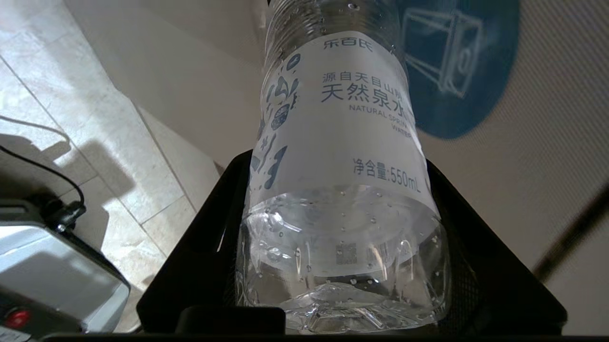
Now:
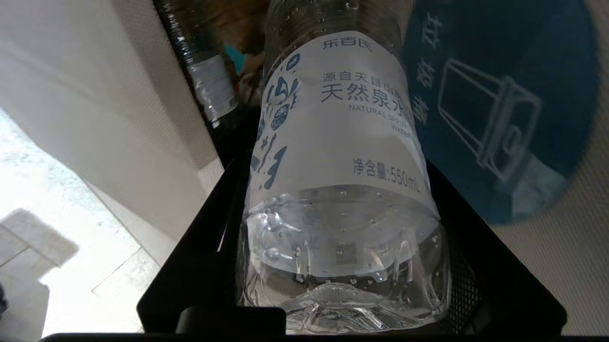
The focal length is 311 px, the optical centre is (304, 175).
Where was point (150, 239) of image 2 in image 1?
[192, 188]
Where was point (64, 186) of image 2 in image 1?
[130, 127]
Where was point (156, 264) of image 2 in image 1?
[195, 213]
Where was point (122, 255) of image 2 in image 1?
[168, 198]
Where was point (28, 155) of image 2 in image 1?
[106, 96]
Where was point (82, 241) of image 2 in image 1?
[138, 179]
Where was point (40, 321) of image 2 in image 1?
[99, 241]
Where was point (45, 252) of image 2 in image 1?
[109, 182]
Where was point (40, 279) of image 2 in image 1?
[103, 205]
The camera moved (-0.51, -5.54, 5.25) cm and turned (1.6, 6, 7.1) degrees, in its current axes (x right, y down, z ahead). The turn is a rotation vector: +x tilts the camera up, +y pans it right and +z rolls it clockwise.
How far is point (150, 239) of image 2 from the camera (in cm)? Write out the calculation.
Same point in image 1: (192, 188)
Lens distortion: small
With the camera's turn undone = (192, 188) rotated by (-1.6, -6, -7.1) degrees = (157, 214)
Disparity in y = 214 − 239 = -25 px
Pixels from centre = 214 − 175 = 39 px
Depth = (focal length × move down − pixels from centre × move ahead) ÷ disparity = (311 × (-5.54) − 39 × 5.25) ÷ (-25) = (-1722.94 − 204.75) ÷ (-25) = -1927.69 ÷ (-25) = 77.1 cm
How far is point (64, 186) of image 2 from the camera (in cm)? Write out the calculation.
Same point in image 1: (130, 127)
Lens distortion: small
With the camera's turn undone = (130, 127) rotated by (-1.6, -6, -7.1) degrees = (81, 158)
Disparity in y = 158 − 186 = -28 px
Pixels from centre = 158 − 175 = -17 px
Depth = (focal length × move down − pixels from centre × move ahead) ÷ disparity = (311 × (-5.54) − (-17) × 5.25) ÷ (-28) = (-1722.94 − (-89.25)) ÷ (-28) = -1633.69 ÷ (-28) = 58.3 cm
